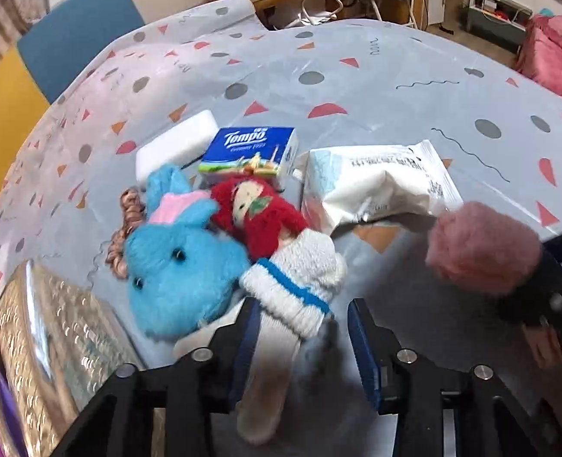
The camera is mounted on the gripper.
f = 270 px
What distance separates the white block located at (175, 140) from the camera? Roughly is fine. It's roughly 10 inches from the lens.
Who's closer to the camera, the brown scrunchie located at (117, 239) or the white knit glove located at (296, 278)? The white knit glove is the nearer one.
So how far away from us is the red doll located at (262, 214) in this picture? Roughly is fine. 6 inches, roughly.
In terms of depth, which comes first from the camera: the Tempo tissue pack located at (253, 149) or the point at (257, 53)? Closer: the Tempo tissue pack located at (253, 149)
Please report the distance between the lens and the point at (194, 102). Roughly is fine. That's 12 inches.
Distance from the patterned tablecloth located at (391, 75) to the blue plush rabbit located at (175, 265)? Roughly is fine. Approximately 12 inches.
